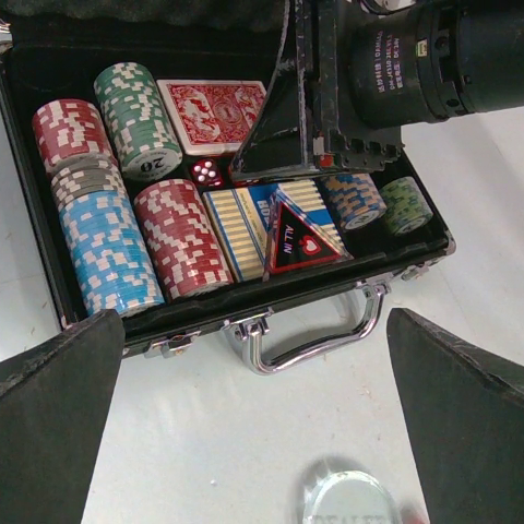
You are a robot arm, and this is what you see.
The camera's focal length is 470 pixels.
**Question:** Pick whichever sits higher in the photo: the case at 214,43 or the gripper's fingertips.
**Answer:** In the photo, the case at 214,43 appears higher than the gripper's fingertips.

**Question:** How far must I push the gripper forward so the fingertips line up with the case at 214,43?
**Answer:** Still 27.1 cm.

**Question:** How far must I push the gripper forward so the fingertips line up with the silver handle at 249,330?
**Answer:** Still 6.2 cm.

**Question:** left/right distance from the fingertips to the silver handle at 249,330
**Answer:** Roughly 0.2 cm to the left for the silver handle at 249,330.

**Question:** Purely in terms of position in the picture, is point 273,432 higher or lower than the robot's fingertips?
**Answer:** Point 273,432 is lower in the picture.

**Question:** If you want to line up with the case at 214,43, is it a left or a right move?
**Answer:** My answer: left.

